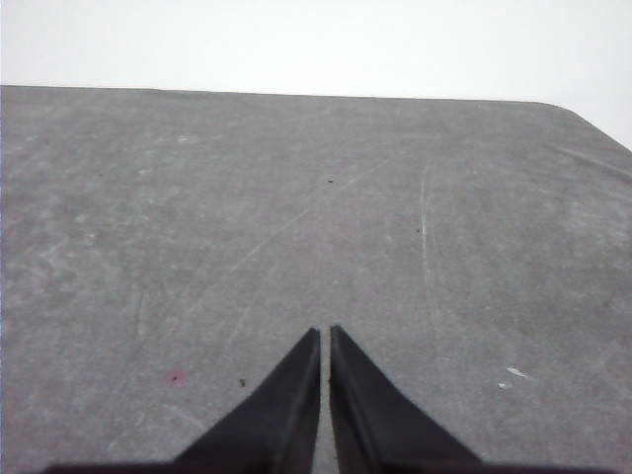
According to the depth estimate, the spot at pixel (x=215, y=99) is six hundred sixty-two millimetres from the camera.
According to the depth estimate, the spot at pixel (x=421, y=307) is three hundred five millimetres from the camera.
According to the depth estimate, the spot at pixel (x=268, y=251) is three hundred fifty-one millimetres from the camera.
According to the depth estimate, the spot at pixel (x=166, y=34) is six hundred forty-four millimetres from the camera.
